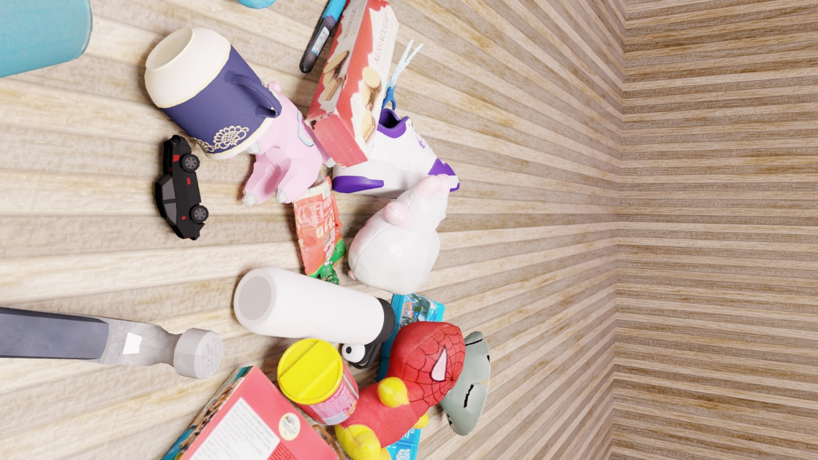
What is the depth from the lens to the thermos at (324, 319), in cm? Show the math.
Edges: (237, 285), (389, 337)
Physical span across the line of sight ~ 18.4 cm
Span in pixels = sqrt((389 - 237)**2 + (337 - 285)**2) = 161 px
Focal length ~ 590 px
Depth = focal length * physical span / span in pixels = 590 * 18.4 / 161 = 67.4 cm
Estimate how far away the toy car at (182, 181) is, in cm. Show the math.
Edges: (174, 135), (192, 240)
Physical span across the line of sight ~ 9.2 cm
Span in pixels = sqrt((192 - 174)**2 + (240 - 135)**2) = 107 px
Depth = focal length * physical span / span in pixels = 590 * 9.2 / 107 = 50.7 cm
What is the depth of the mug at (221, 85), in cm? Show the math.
Edges: (160, 41), (258, 139)
Physical span across the line of sight ~ 11.7 cm
Span in pixels = sqrt((258 - 160)**2 + (139 - 41)**2) = 139 px
Depth = focal length * physical span / span in pixels = 590 * 11.7 / 139 = 49.7 cm
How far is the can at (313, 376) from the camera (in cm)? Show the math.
Edges: (285, 351), (354, 409)
Physical span across the line of sight ~ 9.9 cm
Span in pixels = sqrt((354 - 285)**2 + (409 - 351)**2) = 90 px
Depth = focal length * physical span / span in pixels = 590 * 9.9 / 90 = 64.9 cm
